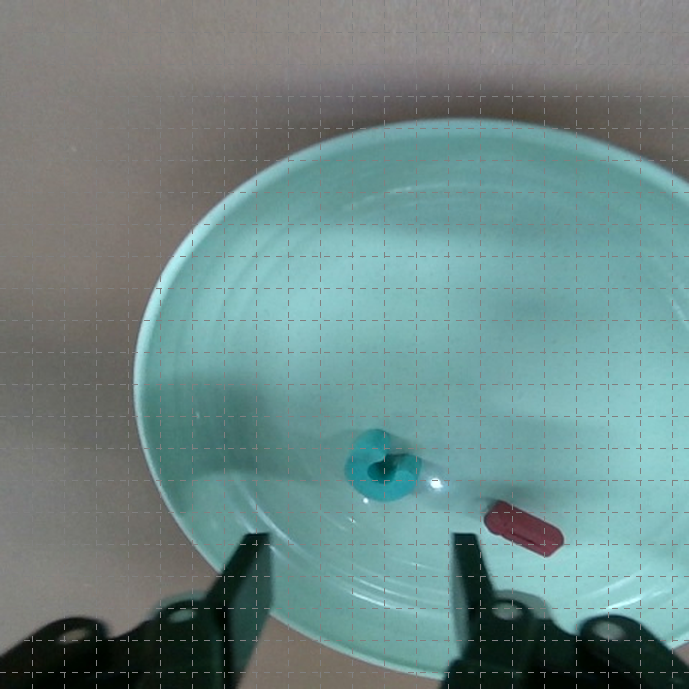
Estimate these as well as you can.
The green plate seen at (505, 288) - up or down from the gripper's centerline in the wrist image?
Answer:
Move up in the image.
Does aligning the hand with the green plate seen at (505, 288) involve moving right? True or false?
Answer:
true
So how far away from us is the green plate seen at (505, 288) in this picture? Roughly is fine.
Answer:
It's 16 cm away.
